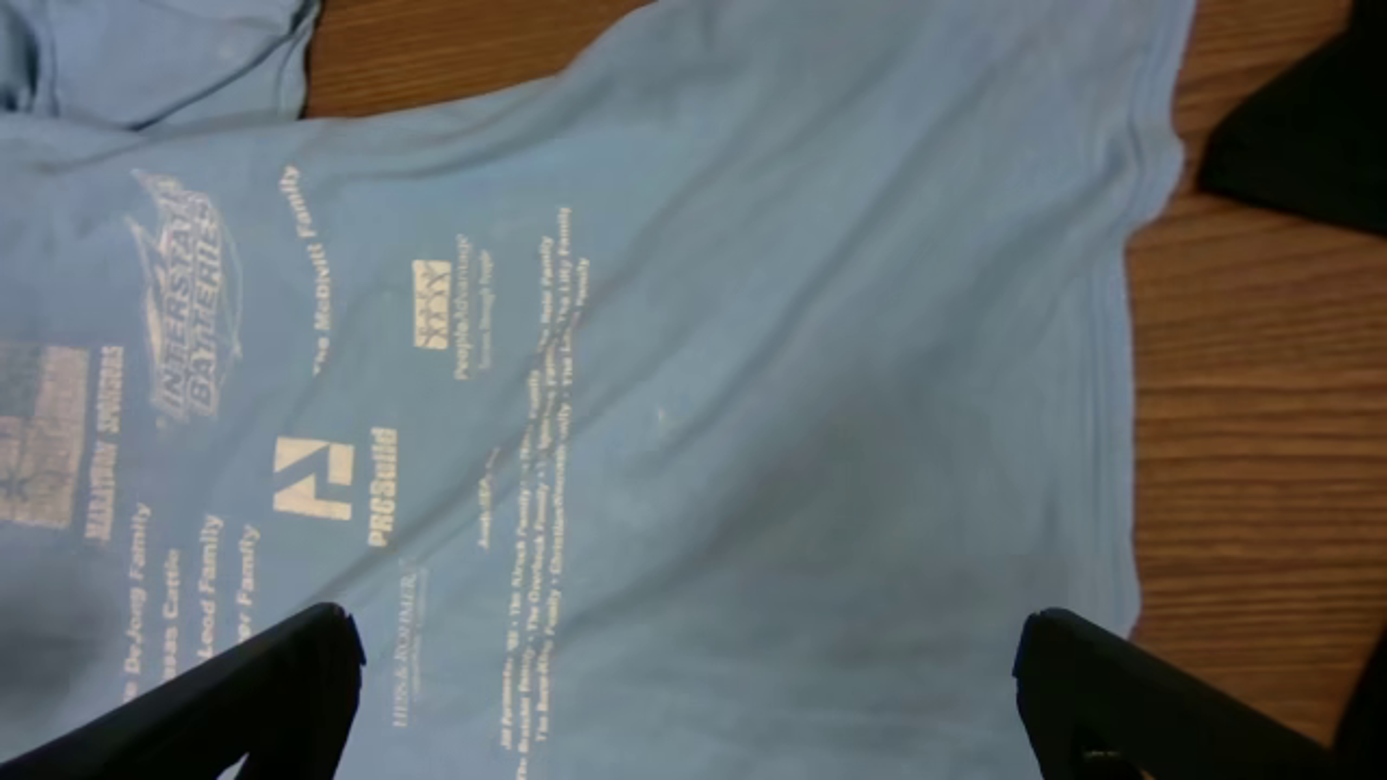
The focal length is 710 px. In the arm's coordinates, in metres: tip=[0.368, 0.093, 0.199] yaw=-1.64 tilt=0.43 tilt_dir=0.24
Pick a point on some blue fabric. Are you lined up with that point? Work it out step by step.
Blue fabric: at (603, 367)
Spot straight below the gripper: (758, 458)
Offset right in the picture ≈ -0.068 m
Offset up in the picture ≈ 0.039 m
Picture right, in the arm's axes = (cos(yaw), sin(yaw)) = (cos(-1.64), sin(-1.64)) = (-0.069, -0.998)
Picture up, in the arm's axes = (-sin(yaw), cos(yaw)) = (0.998, -0.069)
Move = offset right × picture right + offset up × picture up = -0.068 × (-0.069, -0.998) + 0.039 × (0.998, -0.069) = (0.044, 0.065) m
Target = tip + move = (0.368, 0.093) + (0.044, 0.065) = (0.412, 0.158) m
Distance to move = √(0.044² + 0.065²) = 0.078 m
Lined up (within 0.02 m)? 0.078 ≥ 0.02, so no
